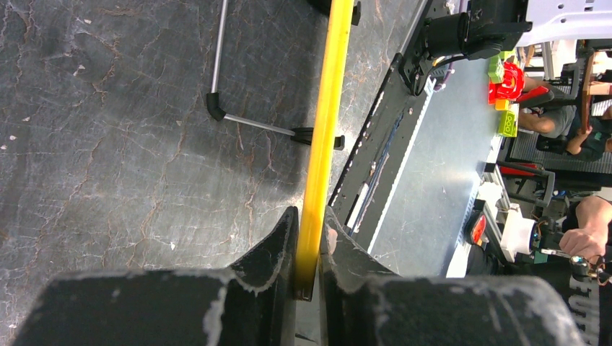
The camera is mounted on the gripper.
Report the point-to-point distance between the spot at pixel <385, 263> and the spot at pixel <552, 233>. [meters] approximately 0.788 m
Report the point-to-point distance between the spot at pixel <65, 163> and the spot at pixel <519, 313>. [meters] approximately 0.262 m
Report the point-to-point distance between the spot at pixel <483, 220> and the spot at pixel <449, 239>. [meters] approximately 0.150 m
In this picture, how far from the camera is the spot at pixel <449, 239> in meters? approximately 0.716 m
Assess if the spot at pixel <483, 220> is at a larger distance from the camera than the spot at pixel <65, 163>. yes
Compare the depth of the spot at pixel <519, 313> and the spot at pixel <385, 263>; which is closer to the camera? the spot at pixel <519, 313>
